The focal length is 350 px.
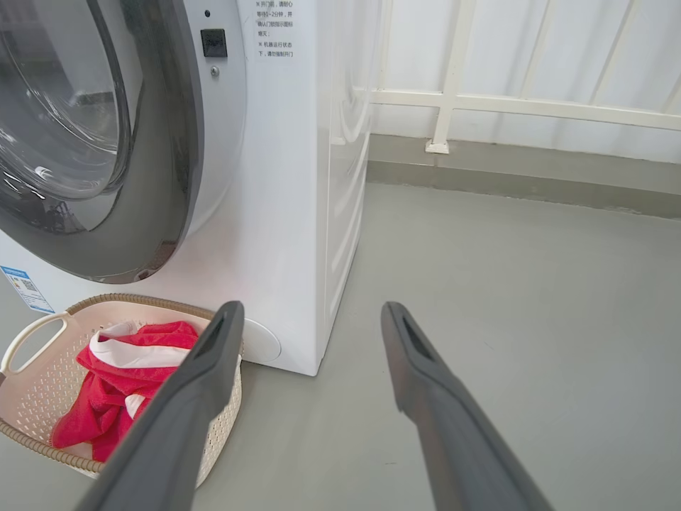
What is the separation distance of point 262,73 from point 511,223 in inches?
35.40

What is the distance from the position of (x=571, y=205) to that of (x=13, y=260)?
138.6 centimetres

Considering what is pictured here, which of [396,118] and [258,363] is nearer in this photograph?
[258,363]

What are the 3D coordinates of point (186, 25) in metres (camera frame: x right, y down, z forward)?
(-0.114, -0.170, 0.253)

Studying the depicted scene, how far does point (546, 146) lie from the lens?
4.294 ft

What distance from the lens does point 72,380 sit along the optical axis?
47.0 cm

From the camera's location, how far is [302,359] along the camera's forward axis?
525mm

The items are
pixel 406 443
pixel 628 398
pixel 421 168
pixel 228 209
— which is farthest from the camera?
pixel 421 168

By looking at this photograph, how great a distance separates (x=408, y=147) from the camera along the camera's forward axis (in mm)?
1247

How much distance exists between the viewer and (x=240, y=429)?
0.496 m

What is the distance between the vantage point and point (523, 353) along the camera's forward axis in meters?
0.655

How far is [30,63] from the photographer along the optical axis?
0.372m

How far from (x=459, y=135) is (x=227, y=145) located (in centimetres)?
116.1

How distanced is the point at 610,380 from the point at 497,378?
192 mm

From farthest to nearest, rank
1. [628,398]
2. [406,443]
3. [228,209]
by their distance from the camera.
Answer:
1. [628,398]
2. [406,443]
3. [228,209]

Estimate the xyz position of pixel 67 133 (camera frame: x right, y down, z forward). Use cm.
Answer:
(-34.8, -15.7, 40.9)

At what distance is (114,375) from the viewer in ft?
1.305

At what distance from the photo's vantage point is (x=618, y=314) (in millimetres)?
750

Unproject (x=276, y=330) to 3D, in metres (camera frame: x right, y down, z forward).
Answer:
(-0.097, 0.109, 0.494)

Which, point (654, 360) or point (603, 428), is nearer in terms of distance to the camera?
point (603, 428)

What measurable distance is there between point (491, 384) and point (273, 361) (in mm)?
368

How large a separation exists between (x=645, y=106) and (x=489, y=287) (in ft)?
2.938

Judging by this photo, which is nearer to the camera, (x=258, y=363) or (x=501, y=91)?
(x=258, y=363)
